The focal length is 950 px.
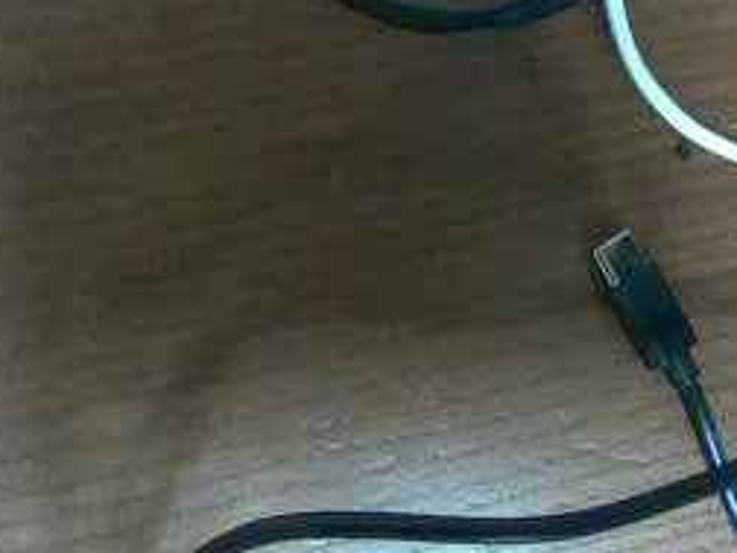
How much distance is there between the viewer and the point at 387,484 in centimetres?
15.7

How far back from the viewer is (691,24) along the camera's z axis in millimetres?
160

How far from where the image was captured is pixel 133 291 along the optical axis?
0.157 metres

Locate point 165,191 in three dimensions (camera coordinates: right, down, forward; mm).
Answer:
(-30, -13, 157)

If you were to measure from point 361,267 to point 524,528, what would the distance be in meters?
0.052

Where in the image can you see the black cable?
(665, 337)

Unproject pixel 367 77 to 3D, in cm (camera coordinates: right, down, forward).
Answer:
(0.1, -3.2, 15.8)

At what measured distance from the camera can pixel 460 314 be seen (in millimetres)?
158

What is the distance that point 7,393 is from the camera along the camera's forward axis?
156mm

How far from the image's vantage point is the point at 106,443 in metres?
0.156

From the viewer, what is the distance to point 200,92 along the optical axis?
15.7 centimetres

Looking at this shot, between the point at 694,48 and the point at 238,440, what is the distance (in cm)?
10.1

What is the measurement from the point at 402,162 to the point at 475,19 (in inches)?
1.05

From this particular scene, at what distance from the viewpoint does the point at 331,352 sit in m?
0.157

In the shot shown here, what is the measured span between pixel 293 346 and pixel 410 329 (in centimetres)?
1.9
